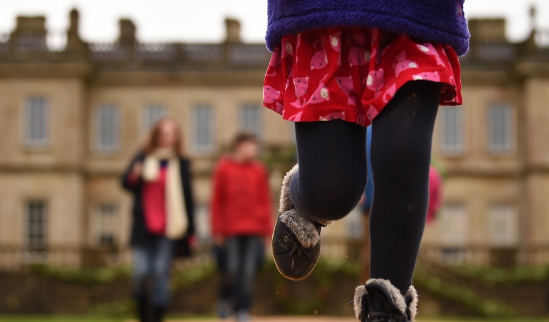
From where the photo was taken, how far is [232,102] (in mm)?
36822

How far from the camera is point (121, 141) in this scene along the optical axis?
3688 centimetres

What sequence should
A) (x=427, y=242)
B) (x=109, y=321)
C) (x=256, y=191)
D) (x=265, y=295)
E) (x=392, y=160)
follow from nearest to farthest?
(x=392, y=160) → (x=256, y=191) → (x=109, y=321) → (x=265, y=295) → (x=427, y=242)

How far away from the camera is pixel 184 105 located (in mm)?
36897

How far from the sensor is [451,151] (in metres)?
36.8

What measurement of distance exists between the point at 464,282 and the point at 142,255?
1658cm

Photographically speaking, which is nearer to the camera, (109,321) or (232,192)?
(232,192)

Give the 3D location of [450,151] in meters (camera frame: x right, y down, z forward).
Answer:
(7.41, -0.42, 36.89)

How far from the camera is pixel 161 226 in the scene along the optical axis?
340 inches

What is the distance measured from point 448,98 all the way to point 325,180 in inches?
22.2

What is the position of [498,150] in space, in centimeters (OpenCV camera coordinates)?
(938, -46, 3663)

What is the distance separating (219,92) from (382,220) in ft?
112

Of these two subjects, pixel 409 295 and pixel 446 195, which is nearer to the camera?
pixel 409 295

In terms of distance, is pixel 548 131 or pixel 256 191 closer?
pixel 256 191

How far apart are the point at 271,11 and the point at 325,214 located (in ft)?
2.57

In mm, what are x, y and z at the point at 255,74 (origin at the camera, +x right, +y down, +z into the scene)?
(-804, -3631, 36659)

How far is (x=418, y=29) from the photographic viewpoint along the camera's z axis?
2.90 metres

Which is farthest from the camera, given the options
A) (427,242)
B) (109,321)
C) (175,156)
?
(427,242)

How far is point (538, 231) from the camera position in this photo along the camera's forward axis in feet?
114

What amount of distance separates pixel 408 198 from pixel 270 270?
16.5m

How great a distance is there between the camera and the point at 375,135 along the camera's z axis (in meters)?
2.92

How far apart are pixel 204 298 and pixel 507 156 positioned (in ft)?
65.3

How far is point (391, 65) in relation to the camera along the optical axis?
293cm
